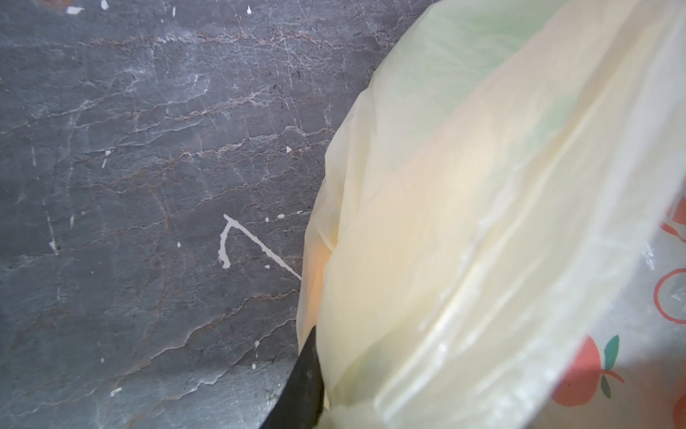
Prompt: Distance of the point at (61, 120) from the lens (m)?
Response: around 0.12 m

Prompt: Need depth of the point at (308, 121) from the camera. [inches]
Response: around 6 in

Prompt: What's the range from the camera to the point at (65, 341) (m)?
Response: around 0.11 m

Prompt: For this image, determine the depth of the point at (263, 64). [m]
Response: around 0.14 m

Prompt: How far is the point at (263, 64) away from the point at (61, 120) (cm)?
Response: around 11 cm

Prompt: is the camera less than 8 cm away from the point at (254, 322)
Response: no

